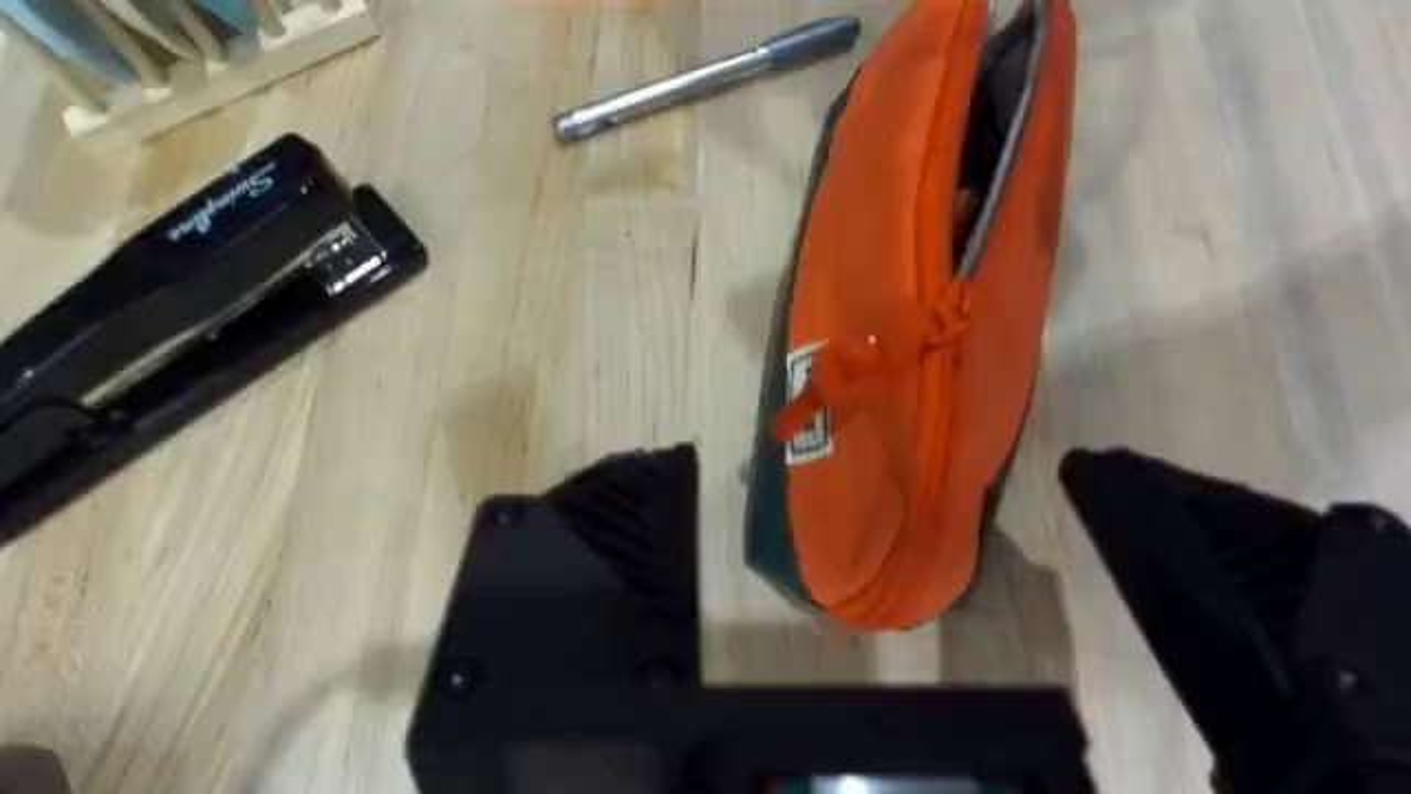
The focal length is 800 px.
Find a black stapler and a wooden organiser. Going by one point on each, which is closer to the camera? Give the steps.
Black stapler: at (179, 290), depth ≈ 25.0 cm
Wooden organiser: at (210, 49), depth ≈ 32.0 cm
Depths: 25.0 < 32.0
Answer: black stapler
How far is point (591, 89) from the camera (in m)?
0.347
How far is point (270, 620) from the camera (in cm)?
26.7
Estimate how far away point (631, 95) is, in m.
0.334
